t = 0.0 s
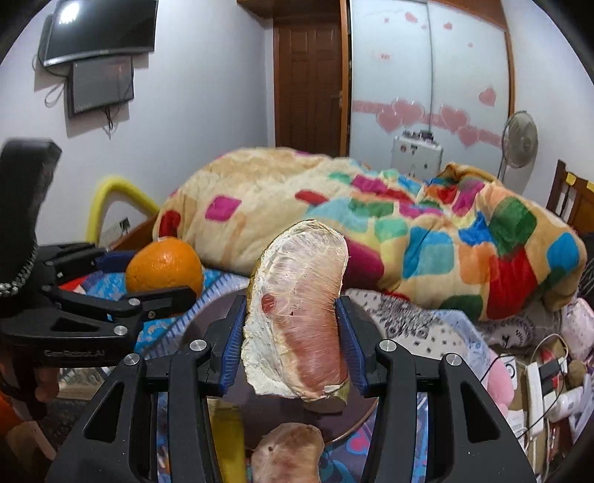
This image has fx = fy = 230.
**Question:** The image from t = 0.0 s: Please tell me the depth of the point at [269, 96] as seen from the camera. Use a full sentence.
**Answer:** The camera sees the point at [269, 96] at a depth of 2.30m.

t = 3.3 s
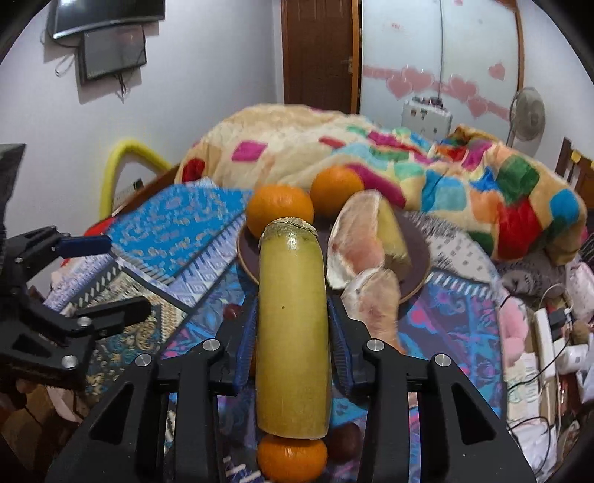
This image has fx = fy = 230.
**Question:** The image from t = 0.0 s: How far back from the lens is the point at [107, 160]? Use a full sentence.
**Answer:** The point at [107, 160] lies at roughly 0.89m from the camera.

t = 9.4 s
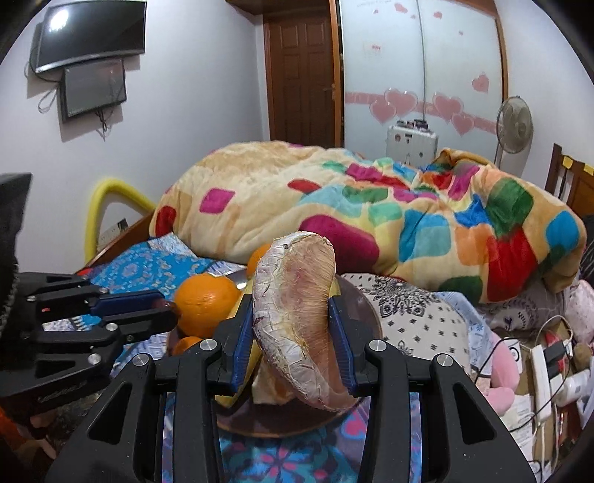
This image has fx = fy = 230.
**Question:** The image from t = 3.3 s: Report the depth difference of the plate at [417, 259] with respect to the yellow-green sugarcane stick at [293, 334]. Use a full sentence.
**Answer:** From the viewpoint, the plate at [417, 259] is farther than the yellow-green sugarcane stick at [293, 334] by approximately 0.10m.

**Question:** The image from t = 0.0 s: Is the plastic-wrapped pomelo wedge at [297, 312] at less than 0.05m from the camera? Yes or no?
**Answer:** No

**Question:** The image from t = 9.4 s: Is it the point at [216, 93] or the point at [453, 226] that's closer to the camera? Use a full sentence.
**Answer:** Of the point at [216, 93] and the point at [453, 226], the one in front from the camera's view is the point at [453, 226].

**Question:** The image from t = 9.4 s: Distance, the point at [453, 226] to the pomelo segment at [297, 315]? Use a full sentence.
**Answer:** The 3D distance between the point at [453, 226] and the pomelo segment at [297, 315] comes to 0.47m.

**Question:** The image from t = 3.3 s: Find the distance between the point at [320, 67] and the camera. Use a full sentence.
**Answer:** The point at [320, 67] lies at roughly 1.96m from the camera.

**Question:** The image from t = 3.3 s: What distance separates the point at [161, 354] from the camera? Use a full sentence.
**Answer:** The point at [161, 354] lies at roughly 0.14m from the camera.

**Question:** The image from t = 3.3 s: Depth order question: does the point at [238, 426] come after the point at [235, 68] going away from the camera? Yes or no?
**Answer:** No

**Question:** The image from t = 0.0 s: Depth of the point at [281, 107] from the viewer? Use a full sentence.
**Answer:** From the lens, the point at [281, 107] is about 2.35m away.

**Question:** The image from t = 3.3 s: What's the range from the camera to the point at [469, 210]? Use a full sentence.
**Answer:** The camera is separated from the point at [469, 210] by 0.39m.

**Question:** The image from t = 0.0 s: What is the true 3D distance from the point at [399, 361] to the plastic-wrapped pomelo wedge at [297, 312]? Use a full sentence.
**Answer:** distance from the point at [399, 361] to the plastic-wrapped pomelo wedge at [297, 312] is roughly 0.05m

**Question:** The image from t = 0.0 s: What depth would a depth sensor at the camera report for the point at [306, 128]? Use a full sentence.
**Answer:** The point at [306, 128] sits 2.39m from the camera.

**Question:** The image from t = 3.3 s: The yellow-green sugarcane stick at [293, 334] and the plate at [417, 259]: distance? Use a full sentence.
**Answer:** The yellow-green sugarcane stick at [293, 334] and the plate at [417, 259] sit about 0.16m from each other.

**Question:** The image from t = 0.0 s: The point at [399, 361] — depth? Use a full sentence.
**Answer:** In camera coordinates, the point at [399, 361] has a depth of 0.06m.

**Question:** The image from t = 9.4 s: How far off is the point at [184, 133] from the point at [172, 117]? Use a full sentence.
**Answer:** From the point at [172, 117] to the point at [184, 133] it is 0.18m.

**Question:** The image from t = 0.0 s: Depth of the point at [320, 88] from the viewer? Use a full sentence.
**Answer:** Relative to the camera, the point at [320, 88] sits at a depth of 2.07m.

